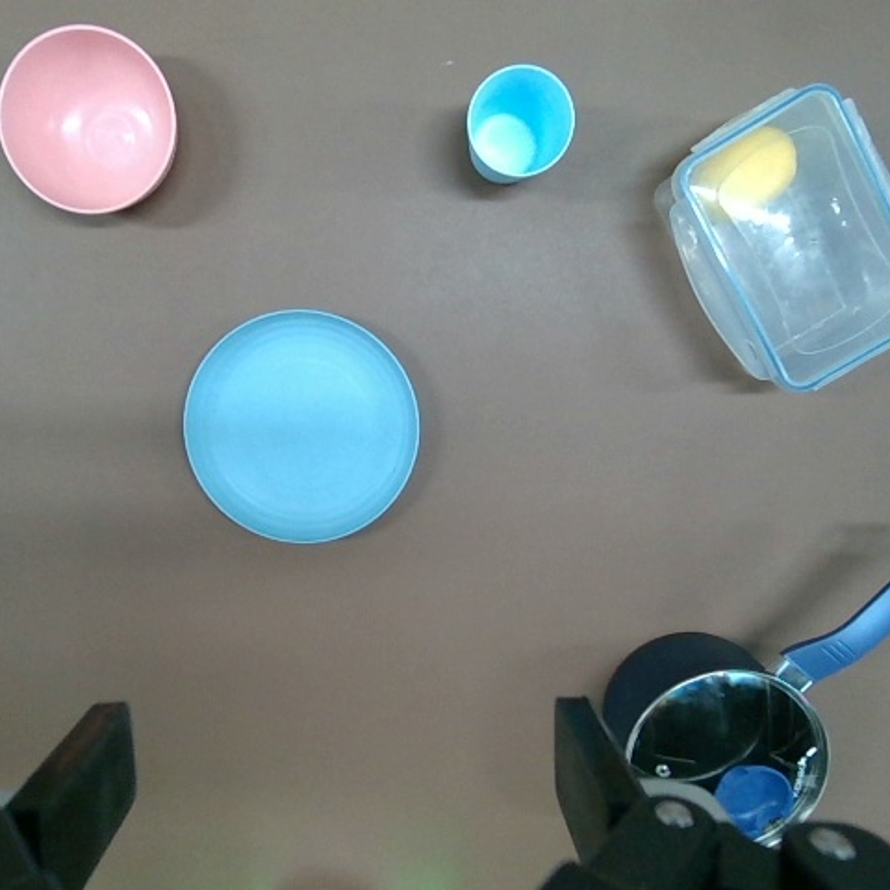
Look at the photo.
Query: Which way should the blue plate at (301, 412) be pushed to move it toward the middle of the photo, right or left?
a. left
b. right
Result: b
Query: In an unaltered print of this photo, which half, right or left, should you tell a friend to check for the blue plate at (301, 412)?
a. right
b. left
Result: b
